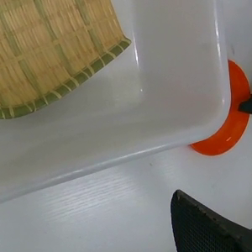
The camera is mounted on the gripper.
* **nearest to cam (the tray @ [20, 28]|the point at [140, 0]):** the tray @ [20, 28]
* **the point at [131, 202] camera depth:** 0.485 m
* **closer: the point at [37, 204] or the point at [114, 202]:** the point at [37, 204]
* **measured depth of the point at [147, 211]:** 0.503 m
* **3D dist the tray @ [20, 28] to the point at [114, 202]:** 0.261 m
